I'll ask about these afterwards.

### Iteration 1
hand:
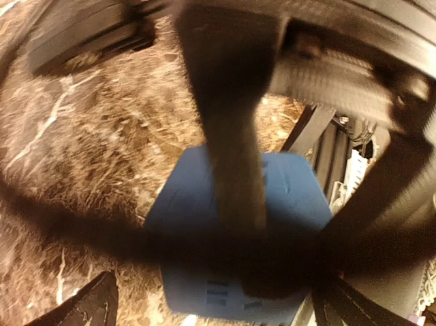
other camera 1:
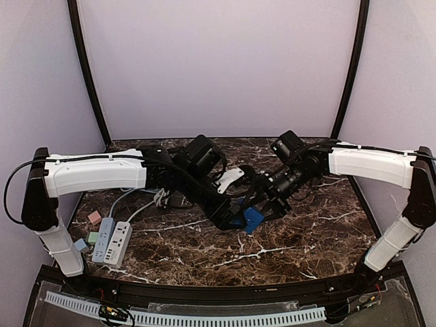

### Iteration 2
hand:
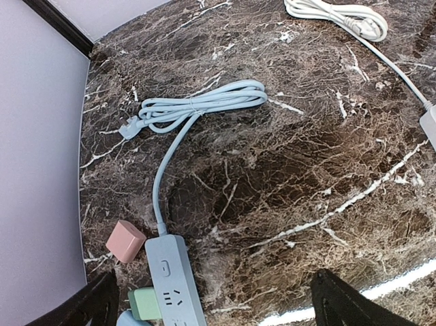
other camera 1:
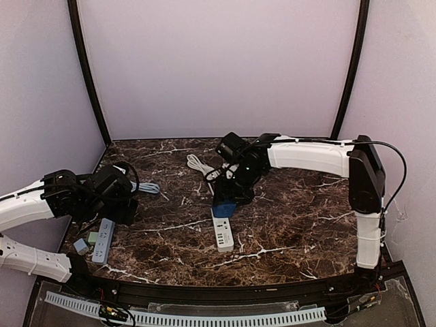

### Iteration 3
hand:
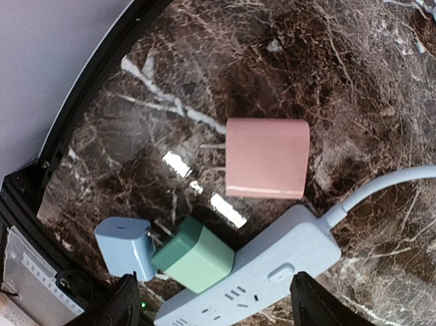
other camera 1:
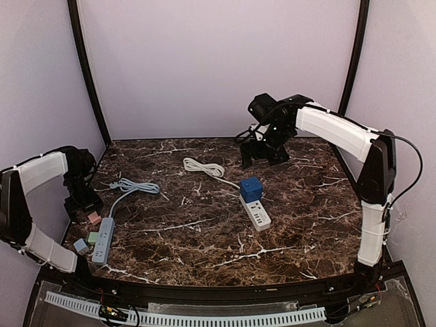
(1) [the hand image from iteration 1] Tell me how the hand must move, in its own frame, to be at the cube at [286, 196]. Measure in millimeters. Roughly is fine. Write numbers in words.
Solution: Right twenty-six millimetres, then up forty-one millimetres, then forward eleven millimetres
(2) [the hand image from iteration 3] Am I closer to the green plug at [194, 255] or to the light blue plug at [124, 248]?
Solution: The green plug
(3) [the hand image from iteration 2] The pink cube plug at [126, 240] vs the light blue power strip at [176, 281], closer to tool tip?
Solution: The light blue power strip
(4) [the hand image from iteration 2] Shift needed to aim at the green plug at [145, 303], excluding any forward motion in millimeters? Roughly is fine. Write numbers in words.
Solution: Left eighty-five millimetres, then down one hundred sixty-five millimetres
